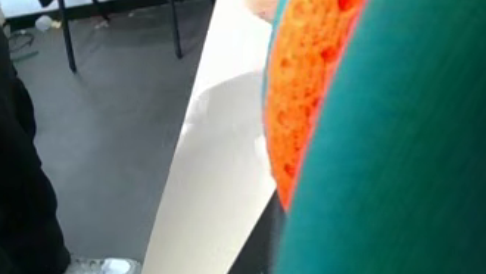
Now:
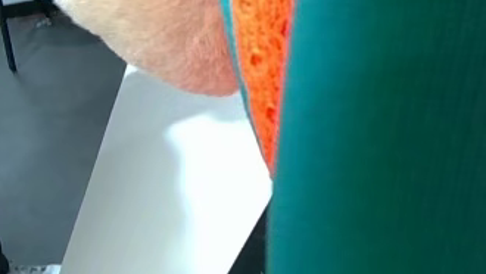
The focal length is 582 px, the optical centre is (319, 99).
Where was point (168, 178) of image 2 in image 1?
[233, 180]
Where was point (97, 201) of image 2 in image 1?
[167, 200]
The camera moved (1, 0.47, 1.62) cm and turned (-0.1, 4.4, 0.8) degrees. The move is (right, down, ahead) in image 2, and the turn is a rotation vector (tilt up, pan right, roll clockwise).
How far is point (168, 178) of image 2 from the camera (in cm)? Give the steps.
Match in image 1: (233, 180)
Lens distortion: small
With the camera's turn undone = (233, 180) rotated by (0.1, -4.4, -0.8) degrees = (188, 182)
Shift in x = 188 - 168 = 20 px
Pixels from centre = 188 - 319 = -131 px
Depth = (focal length * move right - pixels from centre * move ahead) / shift = (582 * 1 - (-131) * 1.62) / 20 = (582 - (-212.22)) / 20 = 794.22 / 20 = 39.7 cm
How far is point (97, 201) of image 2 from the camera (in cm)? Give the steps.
Match in image 1: (167, 200)
Lens distortion: small
With the camera's turn undone = (167, 200) rotated by (0.1, -4.4, -0.8) degrees = (120, 204)
Shift in x = 120 - 97 = 23 px
Pixels from centre = 120 - 319 = -199 px
Depth = (focal length * move right - pixels from centre * move ahead) / shift = (582 * 1 - (-199) * 1.62) / 23 = (582 - (-322.38)) / 23 = 904.38 / 23 = 39.3 cm
